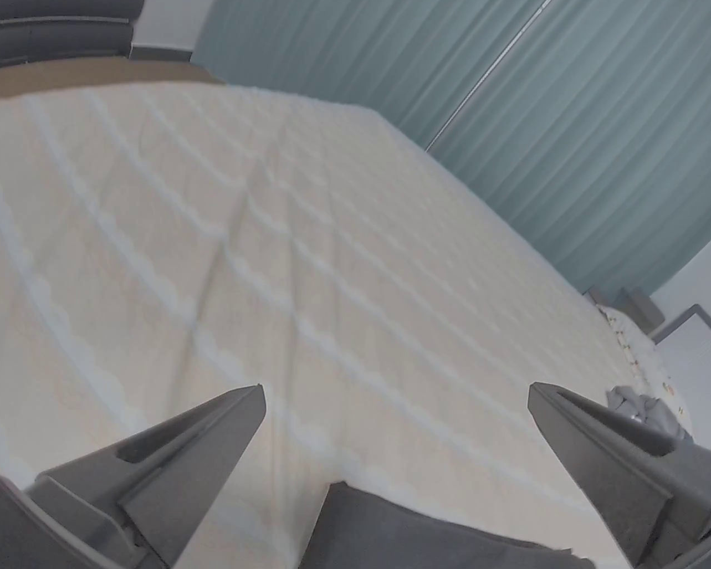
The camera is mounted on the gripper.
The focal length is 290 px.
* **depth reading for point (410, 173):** 77.6 cm
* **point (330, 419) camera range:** 21.7 cm
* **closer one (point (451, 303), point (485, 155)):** point (451, 303)
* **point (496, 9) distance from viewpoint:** 84.9 cm
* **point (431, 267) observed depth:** 46.3 cm
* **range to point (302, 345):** 24.6 cm
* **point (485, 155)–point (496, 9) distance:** 73.8 cm
